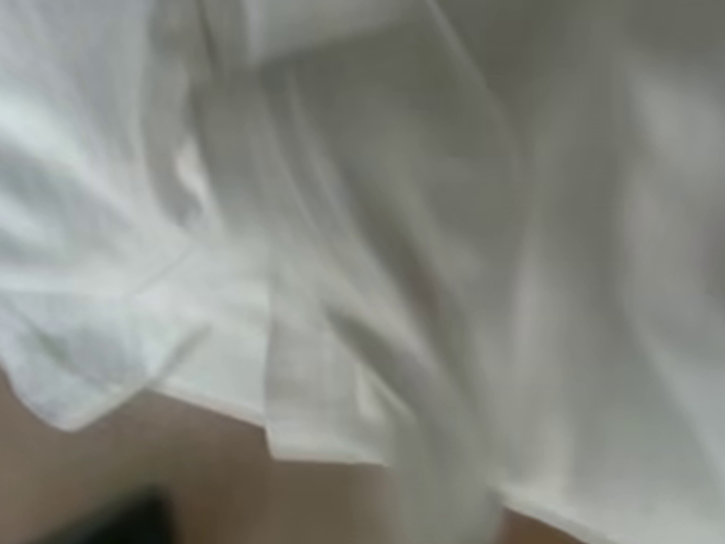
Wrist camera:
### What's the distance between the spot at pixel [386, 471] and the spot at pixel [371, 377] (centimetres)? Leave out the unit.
3.1

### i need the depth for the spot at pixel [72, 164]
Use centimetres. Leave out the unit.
22.8

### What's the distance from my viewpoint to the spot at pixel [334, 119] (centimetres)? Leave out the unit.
18.2

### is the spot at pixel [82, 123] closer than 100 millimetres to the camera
no

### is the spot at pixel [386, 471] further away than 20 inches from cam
no

